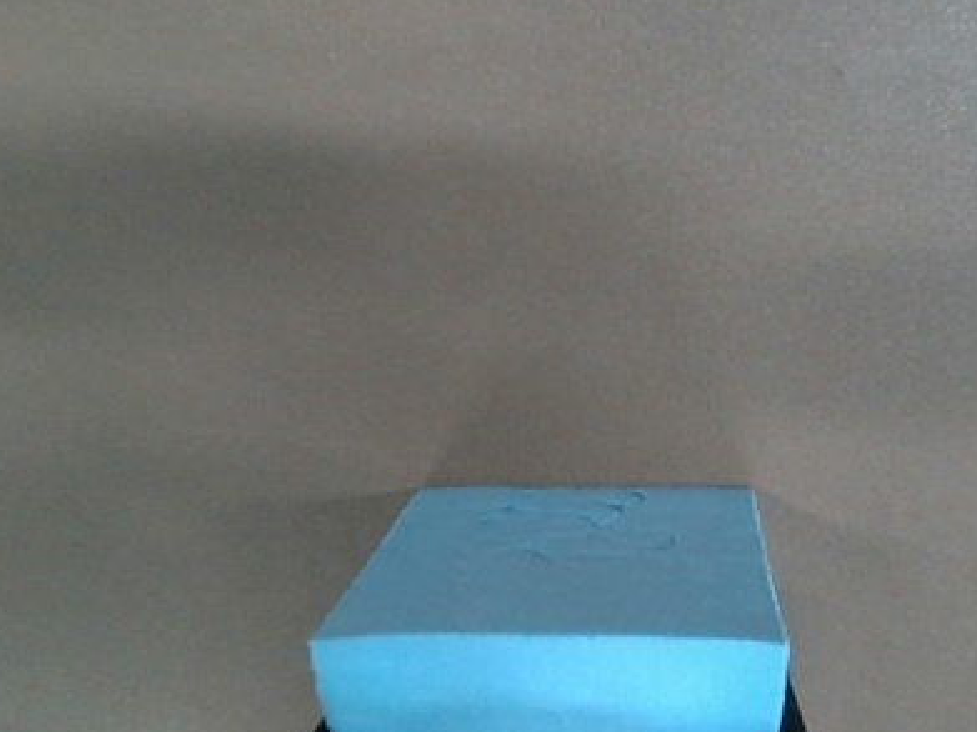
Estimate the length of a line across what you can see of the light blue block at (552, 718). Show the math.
True size ≈ 5.6 cm
Opposite edges: (328, 718), (778, 718)
Size in the image = 778 - 328 = 450 px
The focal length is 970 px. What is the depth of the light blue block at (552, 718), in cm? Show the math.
Depth = focal length · true size / size in the image = 970 · 5.6 / 450 = 12.1 cm
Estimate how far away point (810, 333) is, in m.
0.169
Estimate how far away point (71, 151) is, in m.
0.164
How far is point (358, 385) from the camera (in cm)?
17.2
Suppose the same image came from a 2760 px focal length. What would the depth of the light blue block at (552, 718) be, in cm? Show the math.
Depth = focal length · true size / size in the image = 2760 · 5.6 / 450 = 34.3 cm
